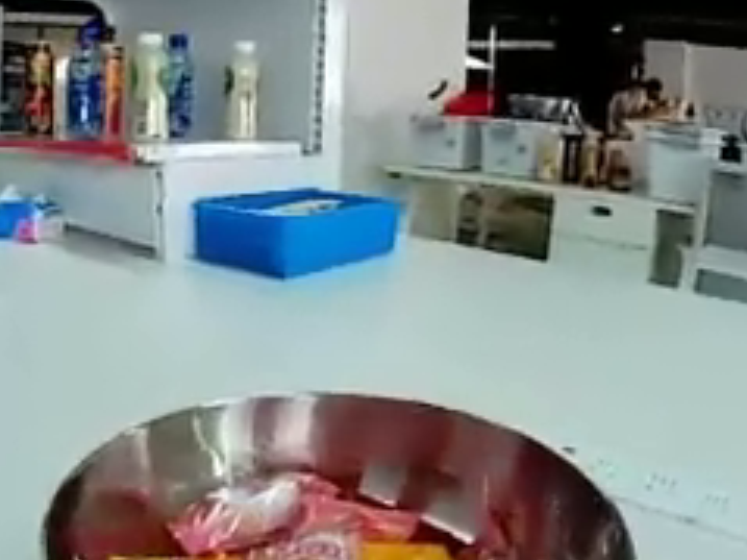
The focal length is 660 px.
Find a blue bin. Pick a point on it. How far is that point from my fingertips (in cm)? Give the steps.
Where the fingertips would meet: at (364, 531), depth ≈ 12.8 cm
Blue bin: at (235, 229), depth ≈ 91.9 cm
Forward = object depth − fingertip depth = 91.9 − 12.8 = 79.1 cm
Right of the fingertips ≈ -11.5 cm
Down from the fingertips ≈ -10.0 cm
Total distance = √(forward² + right² + down²) = √(79.1² + (-11.5)² + (-10.0)²) = 80.6 cm
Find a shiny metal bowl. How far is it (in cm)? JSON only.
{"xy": [464, 470], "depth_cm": 28.0}
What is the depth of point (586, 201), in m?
2.217
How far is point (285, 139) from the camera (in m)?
1.190
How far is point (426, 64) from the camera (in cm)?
318.7
